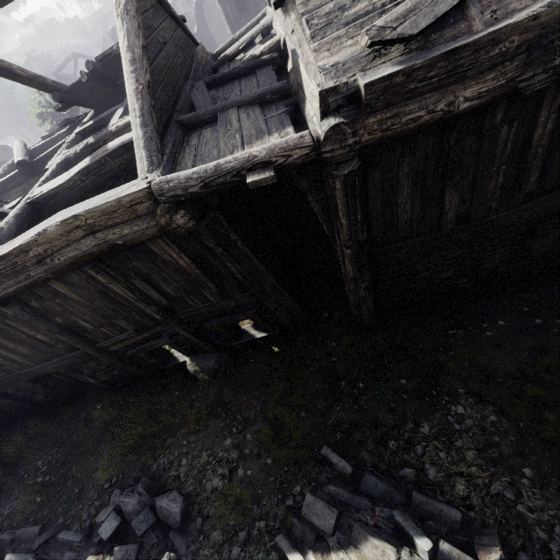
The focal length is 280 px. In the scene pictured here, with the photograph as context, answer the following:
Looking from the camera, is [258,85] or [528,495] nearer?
[528,495]

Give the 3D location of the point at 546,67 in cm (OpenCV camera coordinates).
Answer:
(321, -256, 338)

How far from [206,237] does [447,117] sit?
12.9 ft

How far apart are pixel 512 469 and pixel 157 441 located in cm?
733

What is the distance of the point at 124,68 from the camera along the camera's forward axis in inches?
188

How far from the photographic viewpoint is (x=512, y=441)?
4887 mm

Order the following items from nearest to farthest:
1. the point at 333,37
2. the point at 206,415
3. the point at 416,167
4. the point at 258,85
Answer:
the point at 333,37 < the point at 416,167 < the point at 258,85 < the point at 206,415

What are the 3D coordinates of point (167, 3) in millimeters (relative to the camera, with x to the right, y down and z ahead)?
(-2836, -6963, 7062)

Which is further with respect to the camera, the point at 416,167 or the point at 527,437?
the point at 527,437

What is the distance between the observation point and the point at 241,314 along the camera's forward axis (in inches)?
263

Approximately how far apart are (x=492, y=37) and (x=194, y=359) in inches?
327

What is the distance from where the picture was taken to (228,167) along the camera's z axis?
4.02 m

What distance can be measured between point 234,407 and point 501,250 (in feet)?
22.7

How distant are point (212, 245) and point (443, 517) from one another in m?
5.84

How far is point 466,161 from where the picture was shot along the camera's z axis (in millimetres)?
4312

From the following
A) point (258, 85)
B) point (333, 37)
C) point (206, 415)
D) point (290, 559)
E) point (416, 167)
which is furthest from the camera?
point (206, 415)

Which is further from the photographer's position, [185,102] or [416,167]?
[185,102]

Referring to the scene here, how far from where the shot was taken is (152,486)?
249 inches

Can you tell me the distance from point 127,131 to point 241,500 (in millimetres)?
9307

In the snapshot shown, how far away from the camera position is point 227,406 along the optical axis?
23.0 feet

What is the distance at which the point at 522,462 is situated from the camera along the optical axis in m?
4.65

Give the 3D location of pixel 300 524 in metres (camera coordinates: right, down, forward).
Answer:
(0.36, 4.32, 4.95)

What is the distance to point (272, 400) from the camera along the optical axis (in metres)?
6.73
